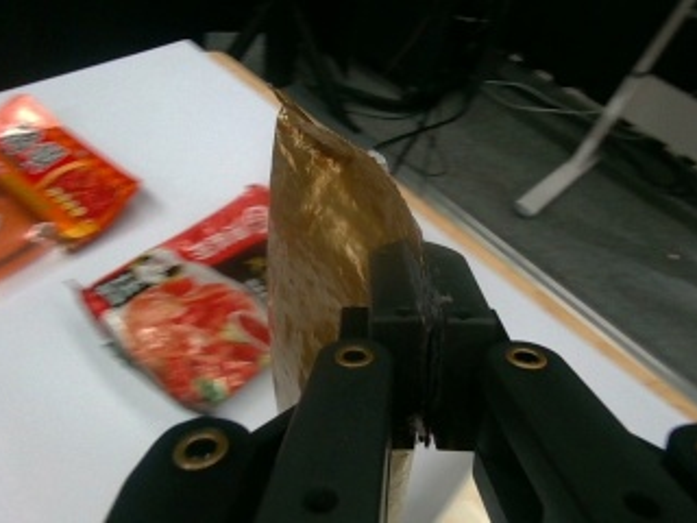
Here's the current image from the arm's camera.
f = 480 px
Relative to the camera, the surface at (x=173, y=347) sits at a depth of 33.5 centimeters.
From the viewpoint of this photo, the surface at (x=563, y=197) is 159.6 centimeters away.
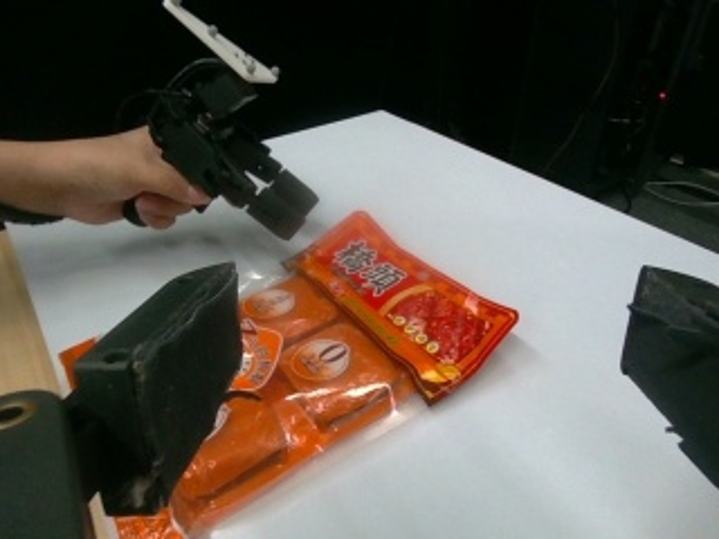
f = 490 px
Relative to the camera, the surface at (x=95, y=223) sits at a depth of 41.6 centimeters.
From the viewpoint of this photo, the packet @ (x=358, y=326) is 33.5 centimeters away.
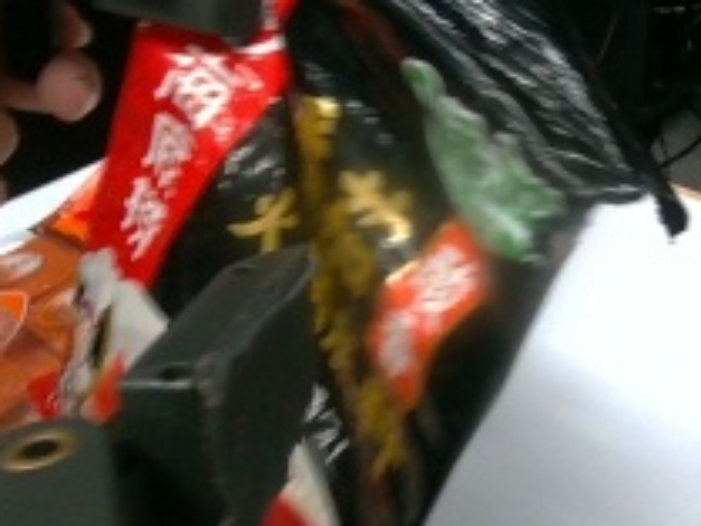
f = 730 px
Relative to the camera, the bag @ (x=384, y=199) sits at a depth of 15.7 centimeters.
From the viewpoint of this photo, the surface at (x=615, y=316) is 39.7 centimeters away.
